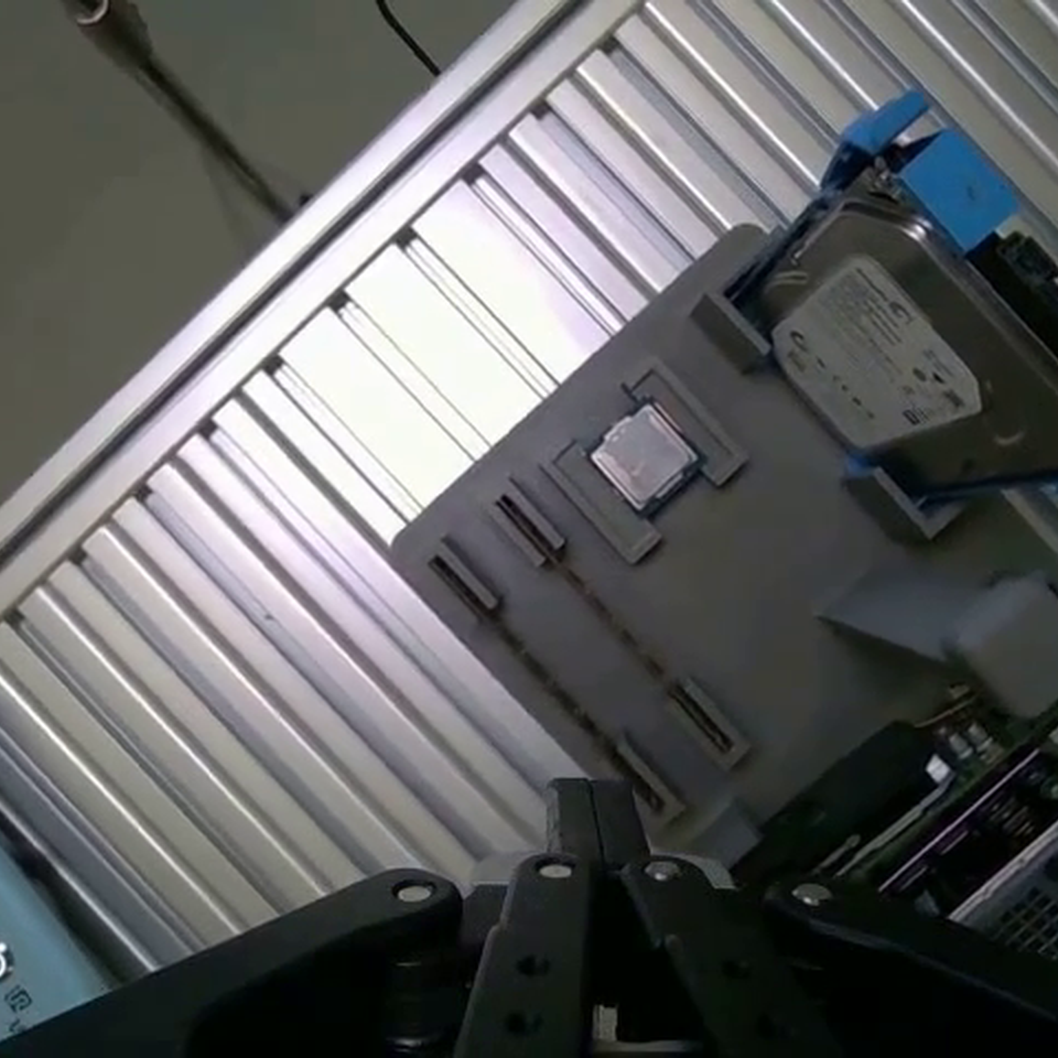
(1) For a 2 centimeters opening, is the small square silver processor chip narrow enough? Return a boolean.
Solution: False
